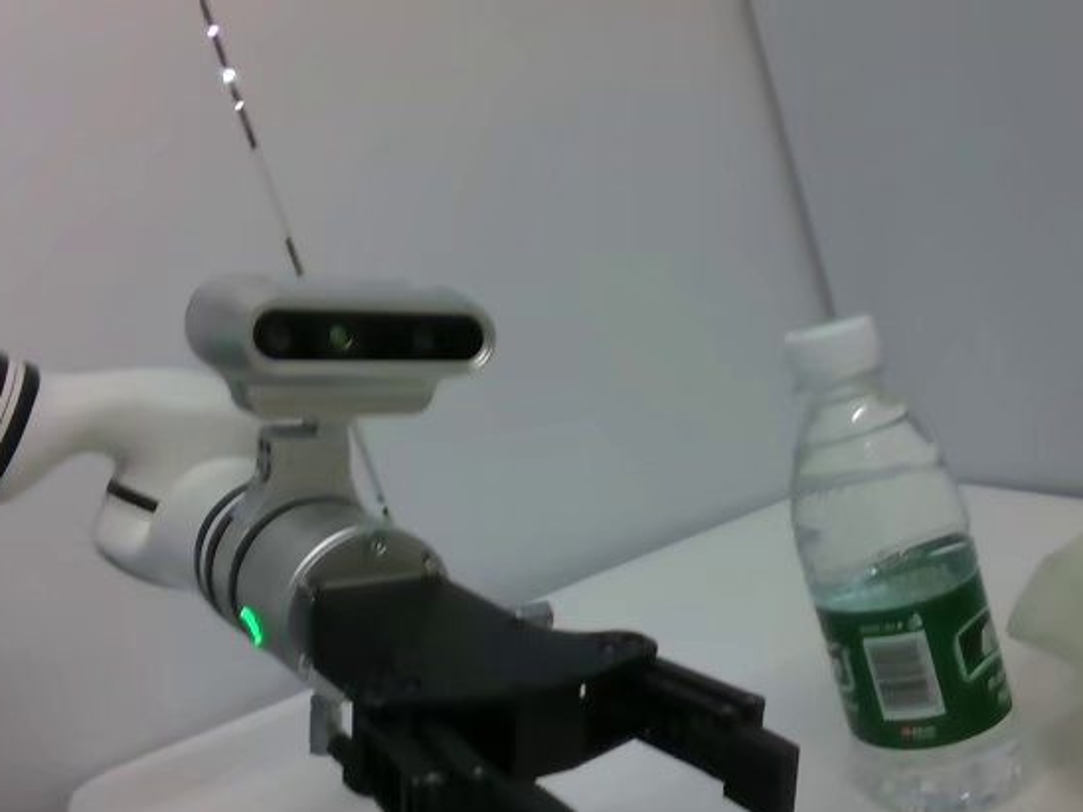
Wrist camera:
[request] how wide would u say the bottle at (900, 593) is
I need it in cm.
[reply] 5.8 centimeters
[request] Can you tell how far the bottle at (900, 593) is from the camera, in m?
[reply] 0.405 meters
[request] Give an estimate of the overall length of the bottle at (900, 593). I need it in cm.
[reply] 17.3 centimeters
